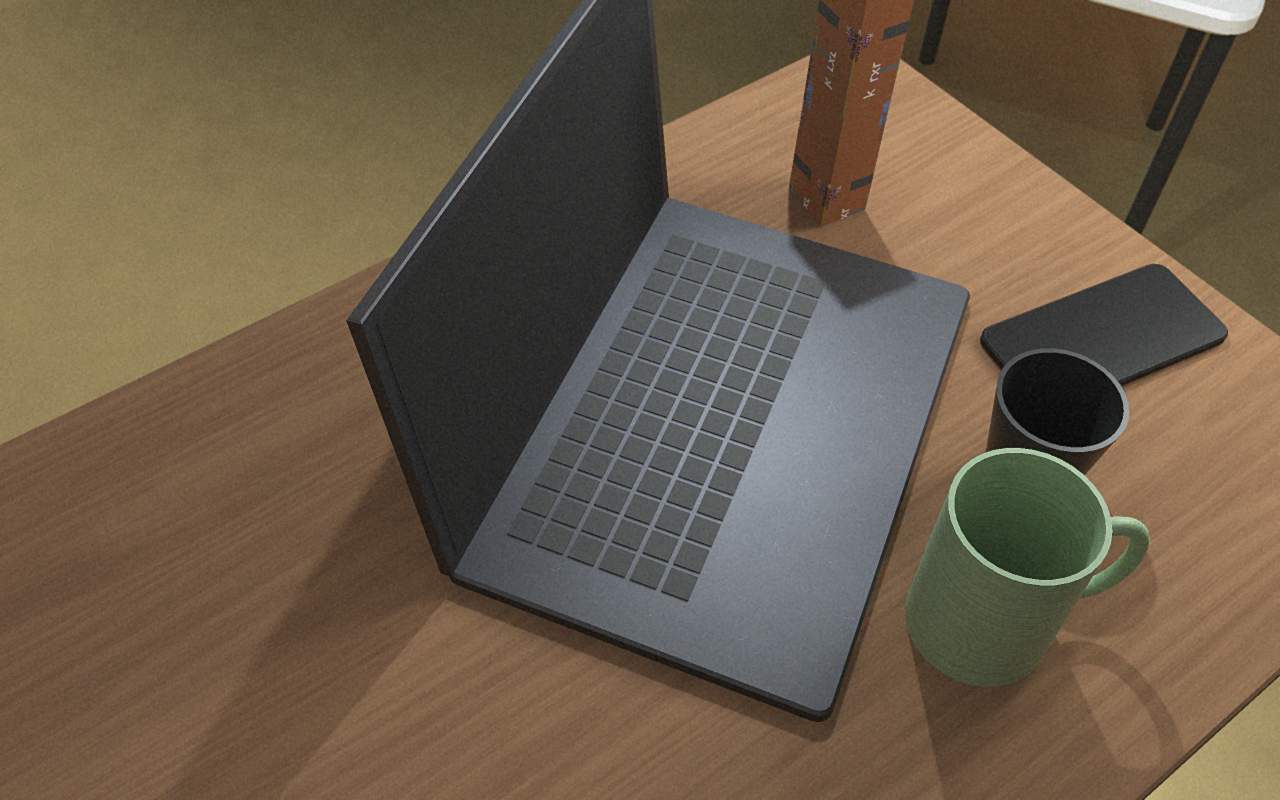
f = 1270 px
**Question:** What's the distance between the mug @ (1022, 537) and the phone @ (1115, 325)?
**Answer:** Just about 0.216 meters.

**Question:** Distance from camera: which is greater, the mug @ (1022, 537) or the phone @ (1115, 325)?
**Answer:** The phone is the farther one.

**Question:** Does point (1059, 512) appear deeper in the image than the laptop @ (650, 388)? Yes or no?
**Answer:** No

**Question:** is the camera less than 0.4 meters away from the cup @ (1058, 407)
Yes or no?
**Answer:** No

**Question:** Say whether point (699, 551) sits closer to the lens than point (1169, 290) does. Yes or no?
**Answer:** Yes

**Question:** I'd like the distance from the camera to point (780, 271).
**Answer:** Around 0.859 meters.

**Question:** What's the distance to point (610, 169) from the camera position?
**Answer:** About 0.784 meters from the camera.

